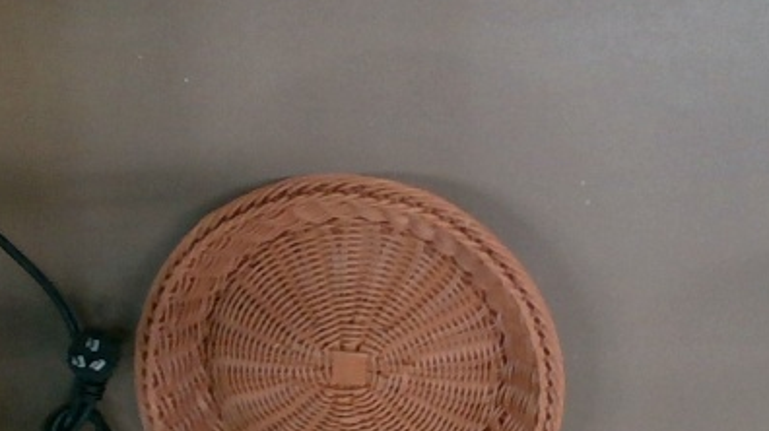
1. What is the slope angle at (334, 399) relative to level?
1°.
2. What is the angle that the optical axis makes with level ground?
77°.
